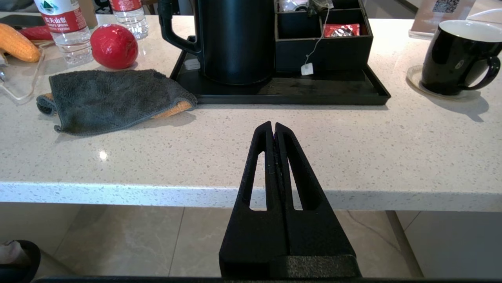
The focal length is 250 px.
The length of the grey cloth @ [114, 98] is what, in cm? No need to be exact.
approx. 24 cm

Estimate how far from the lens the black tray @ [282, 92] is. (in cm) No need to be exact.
approx. 41 cm

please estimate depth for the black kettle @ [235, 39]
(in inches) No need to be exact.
approx. 15 in

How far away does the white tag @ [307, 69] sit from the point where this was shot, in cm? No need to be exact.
approx. 45 cm

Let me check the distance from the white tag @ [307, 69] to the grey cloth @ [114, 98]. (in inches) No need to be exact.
approx. 13 in

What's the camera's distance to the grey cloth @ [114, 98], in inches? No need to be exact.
approx. 14 in

